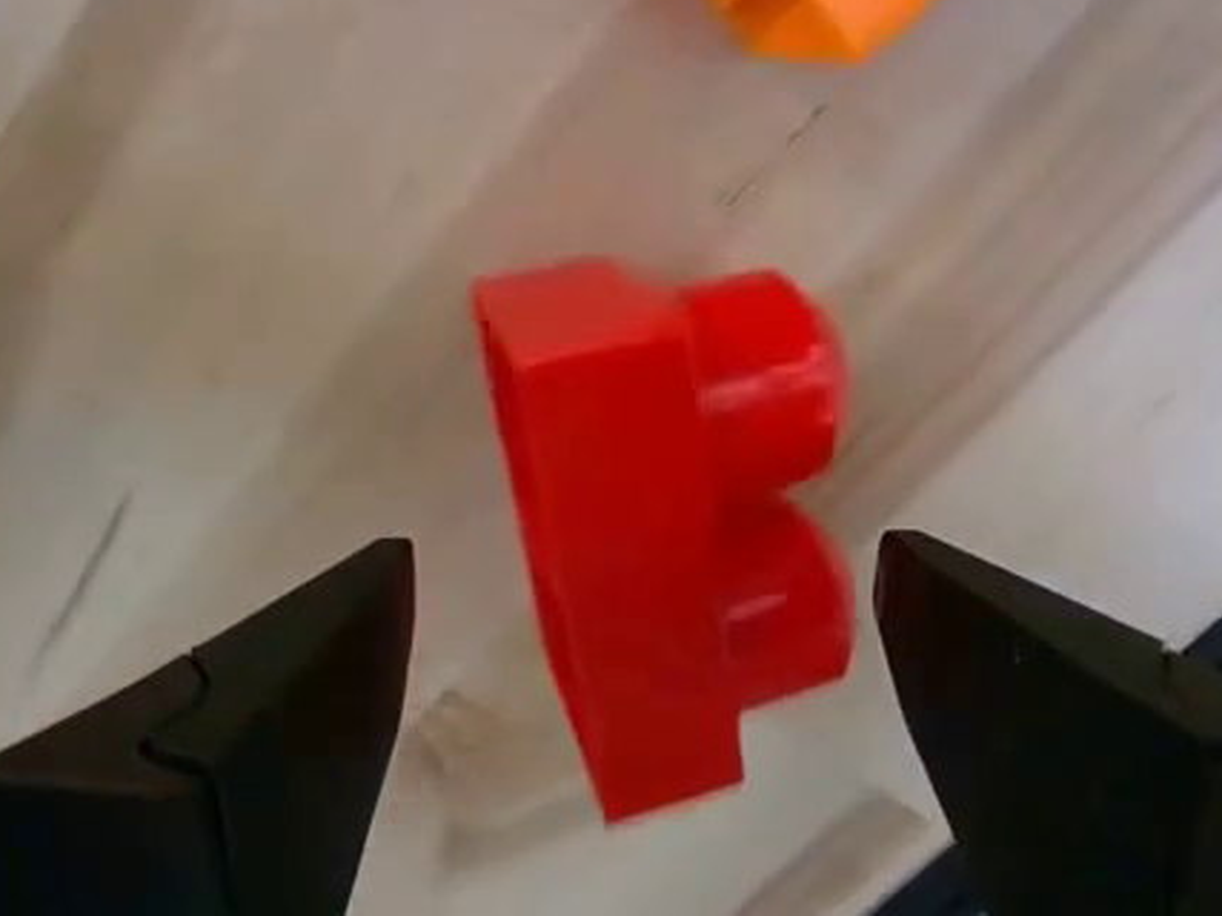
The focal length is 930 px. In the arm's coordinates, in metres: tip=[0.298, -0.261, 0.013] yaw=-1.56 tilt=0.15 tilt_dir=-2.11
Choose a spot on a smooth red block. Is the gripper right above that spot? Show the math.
Smooth red block: pixel (668, 387)
Going straight down, the gripper lands at: (651, 571)
Gap right in the picture: about -0.001 m
Gap up in the picture: about 0.027 m
Picture right, in the arm's axes = (cos(yaw), sin(yaw)) = (cos(-1.56), sin(-1.56)) = (0.011, -1.000)
Picture up, in the arm's axes = (-sin(yaw), cos(yaw)) = (1.000, 0.011)
Move = gap right * picture right + gap up * picture up = -0.001 * (0.011, -1.000) + 0.027 * (1.000, 0.011) = (0.027, 0.001) m
New position = tip + move = (0.298, -0.261) + (0.027, 0.001) = (0.325, -0.260) m
Length of the move = sqrt(0.027^2 + 0.001^2) = 0.027 m
Lined up (within 0.02 m)? 0.027 >= 0.02, so no
